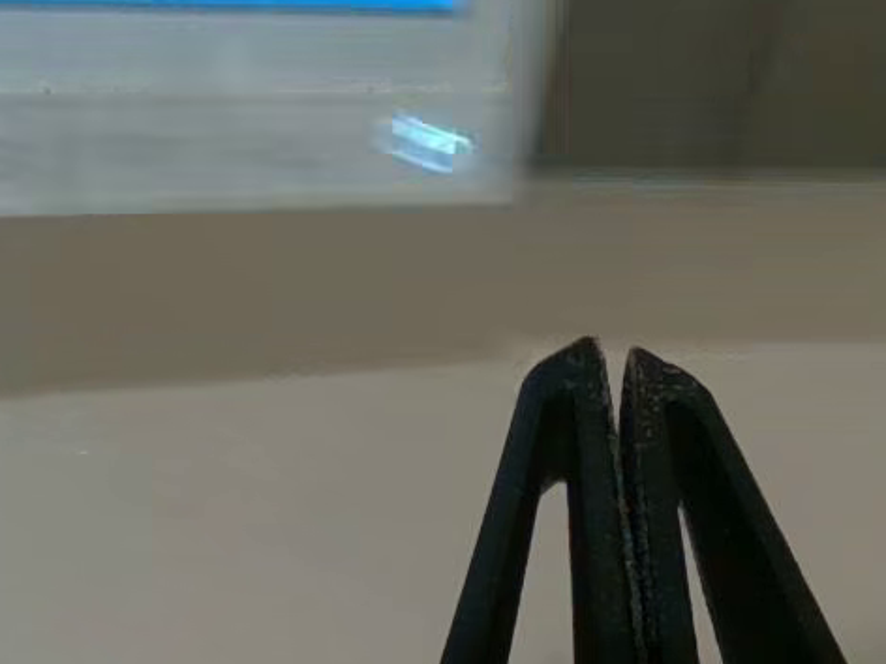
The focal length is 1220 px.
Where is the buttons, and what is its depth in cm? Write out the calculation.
Pixel: (427, 143)
Edges: (383, 130), (469, 161)
Size in the image = sqrt((469 - 383)^2 + (161 - 130)^2) = 91 px
Physical size: about 1.1 cm
Depth = focal length * physical size / size in the image = 1220 * 1.1 / 91 = 14.7 cm
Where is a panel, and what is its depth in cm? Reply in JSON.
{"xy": [100, 53], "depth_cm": 12.8}
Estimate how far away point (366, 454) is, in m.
0.205
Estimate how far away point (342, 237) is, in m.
0.173
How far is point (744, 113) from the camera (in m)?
0.159
